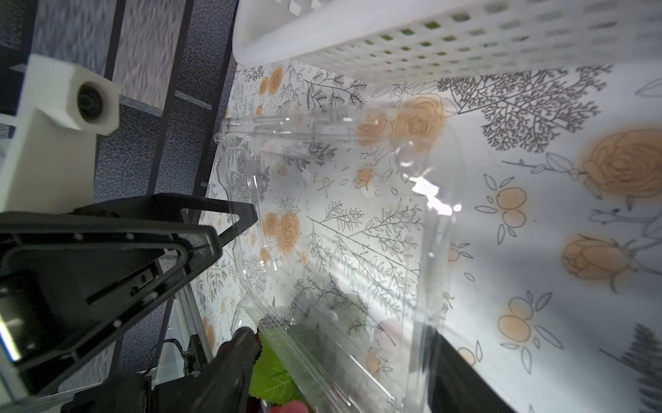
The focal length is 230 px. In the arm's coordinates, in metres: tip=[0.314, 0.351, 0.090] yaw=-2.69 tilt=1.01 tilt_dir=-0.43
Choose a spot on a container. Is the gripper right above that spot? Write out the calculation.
Container: pixel (355, 195)
Spot straight below the gripper: (421, 316)
Offset right in the image ≈ -0.050 m
Offset up in the image ≈ 0.085 m
Image right, in the arm's axes = (cos(yaw), sin(yaw)) = (cos(-2.69), sin(-2.69)) = (-0.900, -0.436)
Image up, in the arm's axes = (-sin(yaw), cos(yaw)) = (0.436, -0.900)
Move = offset right × image right + offset up × image up = -0.050 × (-0.900, -0.436) + 0.085 × (0.436, -0.900) = (0.082, -0.055) m
New position = tip + move = (0.314, 0.351) + (0.082, -0.055) = (0.396, 0.296) m
Distance to move = √(0.082² + (-0.055)²) = 0.099 m
Lined up (within 0.02 m)? 0.099 ≥ 0.02, so no
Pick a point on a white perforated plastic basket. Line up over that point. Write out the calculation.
White perforated plastic basket: pixel (545, 36)
Spot straight below the gripper: (421, 316)
Offset right in the image ≈ 0.080 m
Offset up in the image ≈ 0.103 m
Image right, in the arm's axes = (cos(yaw), sin(yaw)) = (cos(-2.69), sin(-2.69)) = (-0.900, -0.436)
Image up, in the arm's axes = (-sin(yaw), cos(yaw)) = (0.436, -0.900)
Move = offset right × image right + offset up × image up = 0.080 × (-0.900, -0.436) + 0.103 × (0.436, -0.900) = (-0.027, -0.128) m
New position = tip + move = (0.314, 0.351) + (-0.027, -0.128) = (0.287, 0.223) m
Distance to move = √((-0.027)² + (-0.128)²) = 0.131 m
Lined up to begin with (within 0.02 m)? 0.131 ≥ 0.02, so no
